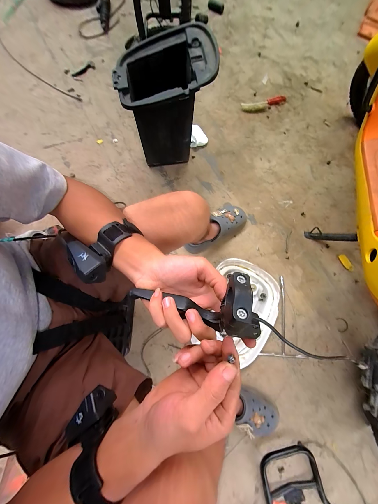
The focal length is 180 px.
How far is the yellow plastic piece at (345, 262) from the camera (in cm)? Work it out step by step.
Opposite edges: (339, 254), (351, 271)
Real size ≈ 8.1 cm
Size in the image = √((351 − 339)² + (271 − 254)²) = 21 px
Distance from the camera = focal length × real size ÷ size in the image = 180 × 8.1 ÷ 21 = 69.4 cm
